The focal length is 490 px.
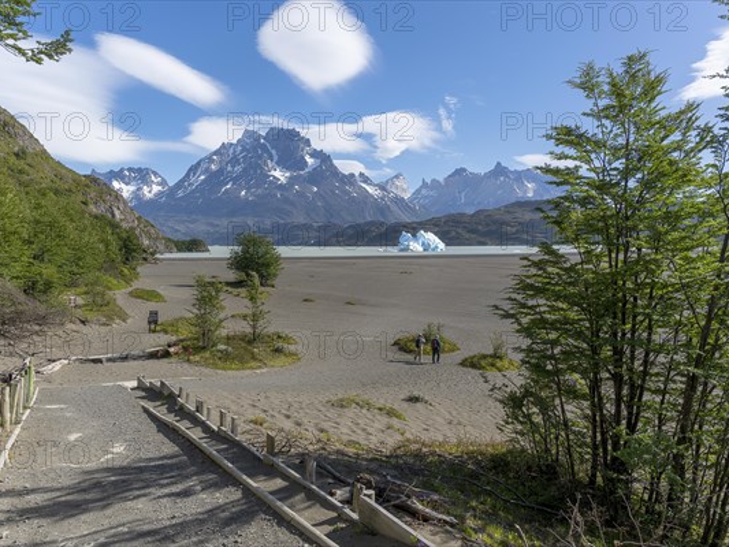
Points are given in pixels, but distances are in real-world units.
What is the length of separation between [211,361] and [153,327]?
31.4 feet

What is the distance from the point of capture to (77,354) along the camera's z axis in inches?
937

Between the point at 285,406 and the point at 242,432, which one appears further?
the point at 285,406

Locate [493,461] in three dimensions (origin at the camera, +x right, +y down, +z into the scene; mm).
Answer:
(3069, 4498, 11748)

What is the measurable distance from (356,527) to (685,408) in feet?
19.4

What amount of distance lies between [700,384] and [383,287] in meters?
56.6

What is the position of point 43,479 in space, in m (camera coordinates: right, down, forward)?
(-5.82, 3.73, 8.84)

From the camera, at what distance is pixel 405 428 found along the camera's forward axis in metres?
15.1

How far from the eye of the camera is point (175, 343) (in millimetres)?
25755

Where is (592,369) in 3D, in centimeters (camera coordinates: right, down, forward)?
(435, 184, 939)

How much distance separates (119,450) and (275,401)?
6447mm

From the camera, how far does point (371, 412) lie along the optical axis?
1627 cm

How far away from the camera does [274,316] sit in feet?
132

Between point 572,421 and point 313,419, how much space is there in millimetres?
7348

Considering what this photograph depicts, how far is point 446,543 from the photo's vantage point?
6718 millimetres

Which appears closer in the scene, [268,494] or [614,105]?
[268,494]

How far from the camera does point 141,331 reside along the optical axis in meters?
30.8

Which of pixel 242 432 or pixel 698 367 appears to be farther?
pixel 242 432

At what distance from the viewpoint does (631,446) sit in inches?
316

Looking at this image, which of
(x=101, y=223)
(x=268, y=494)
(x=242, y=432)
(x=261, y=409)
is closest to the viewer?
(x=268, y=494)

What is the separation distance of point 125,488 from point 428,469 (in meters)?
6.05

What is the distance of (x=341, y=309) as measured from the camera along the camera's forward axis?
46172mm

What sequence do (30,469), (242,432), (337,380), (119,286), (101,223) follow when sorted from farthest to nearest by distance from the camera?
(101,223) > (119,286) > (337,380) > (242,432) > (30,469)
